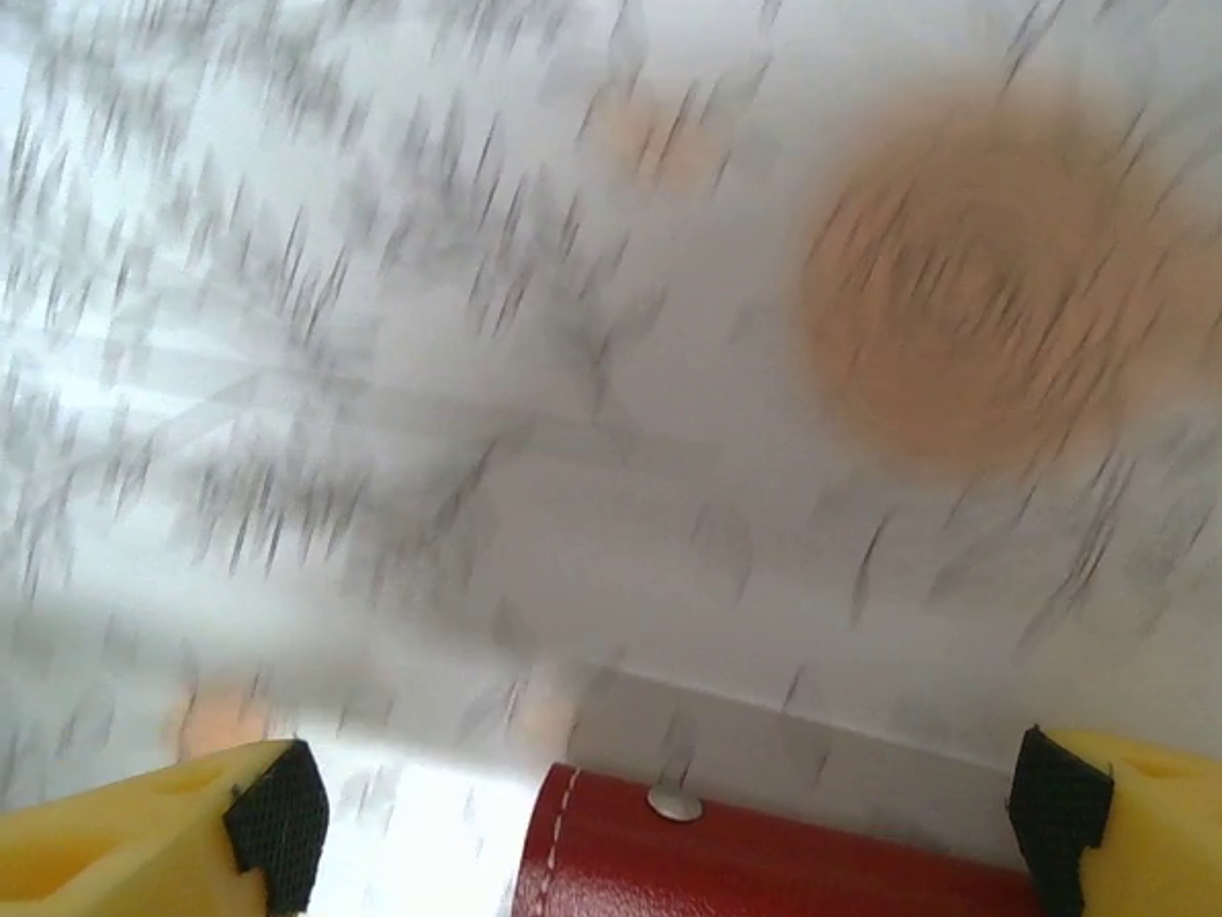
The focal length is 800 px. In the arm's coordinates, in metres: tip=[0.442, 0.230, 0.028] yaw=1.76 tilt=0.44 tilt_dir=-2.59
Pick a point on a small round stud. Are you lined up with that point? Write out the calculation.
Small round stud: at (674, 805)
Where the gripper would land: (684, 737)
Offset right in the picture ~ -0.002 m
Offset up in the picture ~ -0.008 m
Picture right, in the arm's axes = (cos(yaw), sin(yaw)) = (cos(1.76), sin(1.76)) = (-0.188, 0.982)
Picture up, in the arm's axes = (-sin(yaw), cos(yaw)) = (-0.982, -0.188)
Move = offset right * picture right + offset up * picture up = -0.002 * (-0.188, 0.982) + (-0.008) * (-0.982, -0.188) = (0.008, 0.000) m
Target = tip + move = (0.442, 0.230) + (0.008, 0.000) = (0.450, 0.230) m
Distance to move = sqrt(0.008**2 + 0.000**2) = 0.008 m
Lined up (within 0.02 m)? 0.008 < 0.02, so yes
